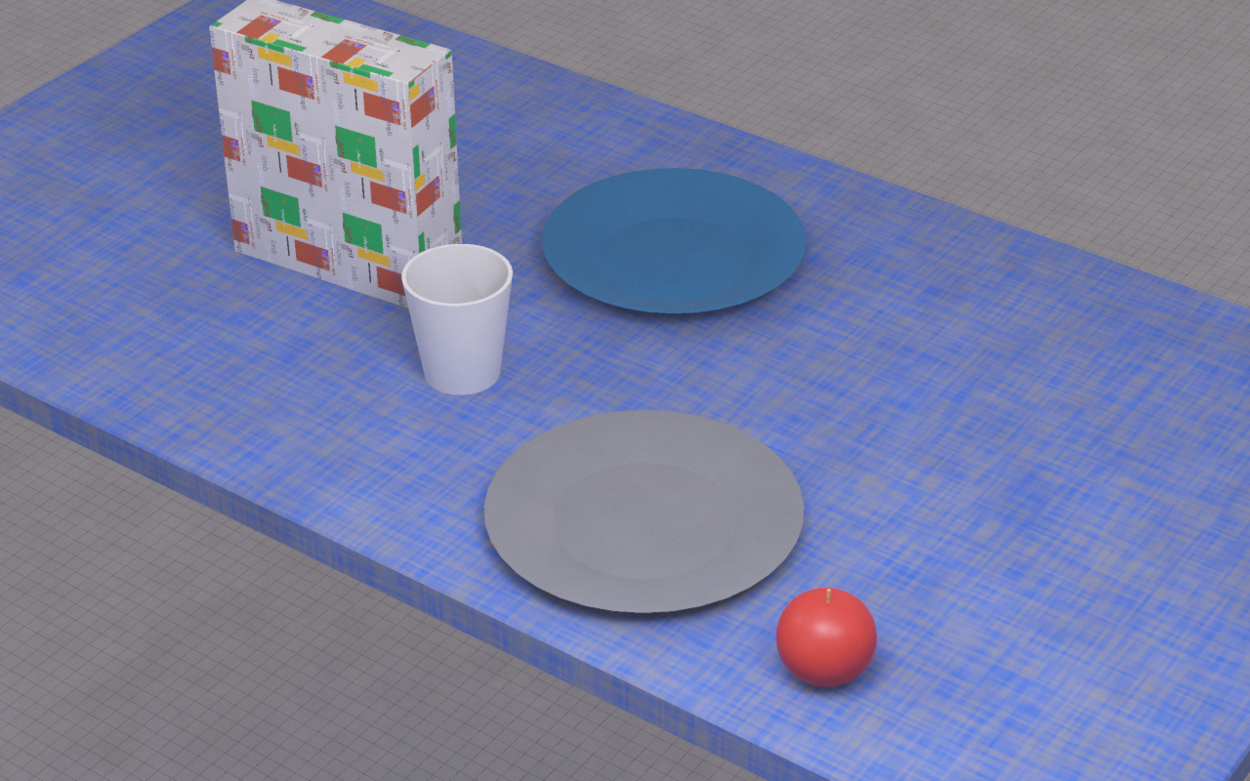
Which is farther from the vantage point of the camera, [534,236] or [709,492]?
[534,236]

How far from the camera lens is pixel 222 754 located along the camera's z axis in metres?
2.79

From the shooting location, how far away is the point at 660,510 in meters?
1.79

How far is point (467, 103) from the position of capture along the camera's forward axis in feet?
7.37

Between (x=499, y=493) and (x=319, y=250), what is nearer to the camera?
(x=499, y=493)

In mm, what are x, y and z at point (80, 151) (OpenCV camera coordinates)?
(-458, -201, 2186)

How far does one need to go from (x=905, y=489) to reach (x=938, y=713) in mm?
224

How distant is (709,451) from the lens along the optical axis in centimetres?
183.5

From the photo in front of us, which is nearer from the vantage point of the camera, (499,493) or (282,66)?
(499,493)

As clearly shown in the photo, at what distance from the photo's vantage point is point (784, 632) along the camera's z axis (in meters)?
1.63

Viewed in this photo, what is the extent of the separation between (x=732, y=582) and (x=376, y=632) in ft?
4.20

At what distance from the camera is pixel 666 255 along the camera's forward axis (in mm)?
2047

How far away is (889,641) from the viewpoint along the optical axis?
1689mm

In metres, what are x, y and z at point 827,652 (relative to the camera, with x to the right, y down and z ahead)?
(0.126, 0.163, 1.619)

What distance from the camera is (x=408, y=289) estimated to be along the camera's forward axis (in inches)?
73.33

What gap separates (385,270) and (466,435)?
7.28 inches

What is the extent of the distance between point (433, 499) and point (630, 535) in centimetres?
14.5
